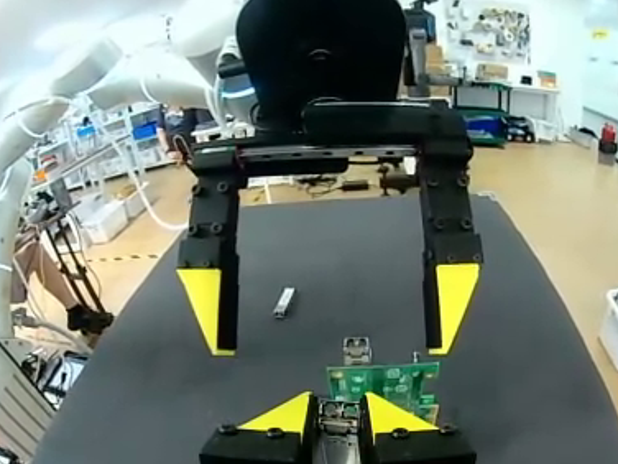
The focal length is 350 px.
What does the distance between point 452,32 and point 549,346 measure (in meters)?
4.16

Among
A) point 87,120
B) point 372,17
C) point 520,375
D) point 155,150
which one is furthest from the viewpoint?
point 155,150

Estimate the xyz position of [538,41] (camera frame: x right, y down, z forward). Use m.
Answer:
(2.669, -2.476, 3.127)

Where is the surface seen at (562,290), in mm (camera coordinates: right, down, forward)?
(1248, 259, 1371)

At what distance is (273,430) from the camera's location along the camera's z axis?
0.08m

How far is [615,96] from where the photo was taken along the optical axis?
273.0cm

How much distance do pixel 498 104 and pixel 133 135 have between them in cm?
486.0

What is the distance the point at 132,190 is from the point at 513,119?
4.39 meters

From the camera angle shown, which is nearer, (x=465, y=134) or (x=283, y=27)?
(x=283, y=27)

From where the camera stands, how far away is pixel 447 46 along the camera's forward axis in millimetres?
3443

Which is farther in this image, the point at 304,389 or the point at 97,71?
the point at 97,71

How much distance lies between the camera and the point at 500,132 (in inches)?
135.71

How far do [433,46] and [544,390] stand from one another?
3.17m

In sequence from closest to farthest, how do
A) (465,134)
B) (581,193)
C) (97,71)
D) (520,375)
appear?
1. (465,134)
2. (520,375)
3. (97,71)
4. (581,193)

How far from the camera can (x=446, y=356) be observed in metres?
0.34

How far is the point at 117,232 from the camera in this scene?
2953 millimetres

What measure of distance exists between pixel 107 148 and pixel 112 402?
351.2 cm

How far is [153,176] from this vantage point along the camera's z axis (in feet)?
14.48

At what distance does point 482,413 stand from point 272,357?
24.3 cm

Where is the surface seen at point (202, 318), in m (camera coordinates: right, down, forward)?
(-0.046, 0.035, 0.140)

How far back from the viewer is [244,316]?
46.5cm

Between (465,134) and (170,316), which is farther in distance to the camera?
(170,316)

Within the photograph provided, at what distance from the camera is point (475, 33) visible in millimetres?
3290
